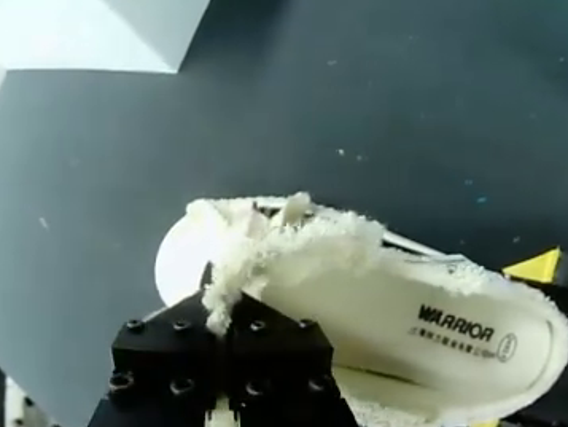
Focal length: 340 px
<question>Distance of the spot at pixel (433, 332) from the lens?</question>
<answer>Roughly 16.8cm.</answer>
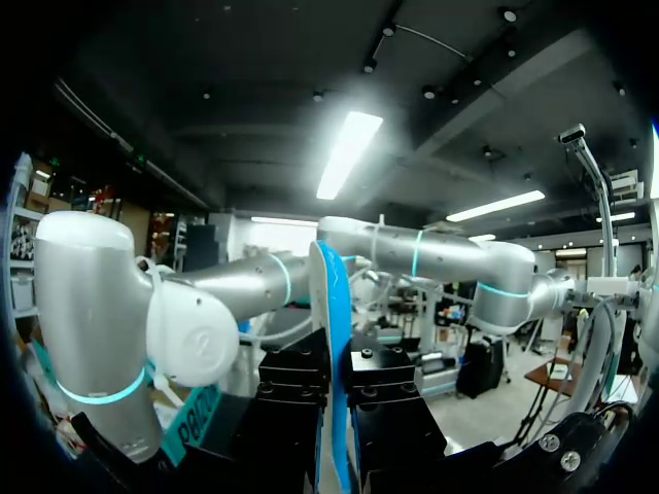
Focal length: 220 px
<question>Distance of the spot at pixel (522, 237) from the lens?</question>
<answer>Roughly 444.2cm.</answer>
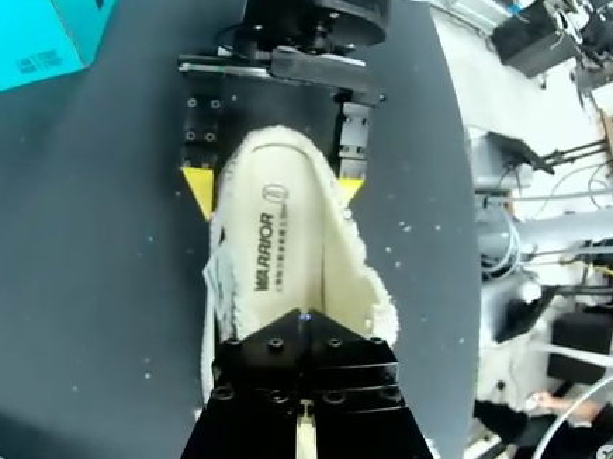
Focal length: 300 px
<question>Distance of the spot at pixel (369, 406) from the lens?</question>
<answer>Roughly 6.4cm.</answer>
